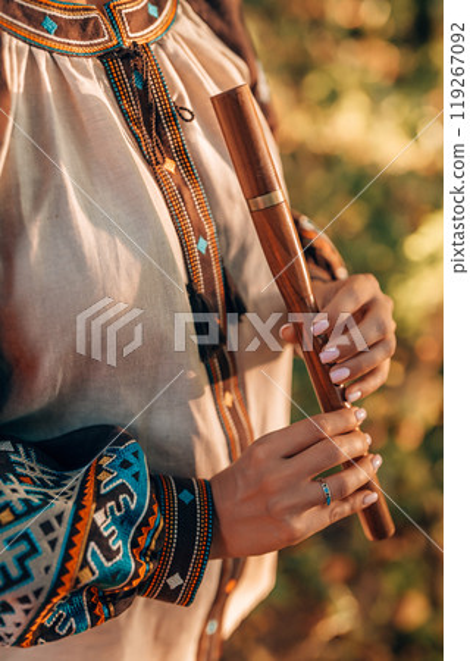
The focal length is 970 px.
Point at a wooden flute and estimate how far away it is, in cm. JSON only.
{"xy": [282, 253], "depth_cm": 83.5}
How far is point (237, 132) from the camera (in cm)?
79.9
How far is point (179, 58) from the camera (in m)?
0.889
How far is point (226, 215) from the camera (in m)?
0.901
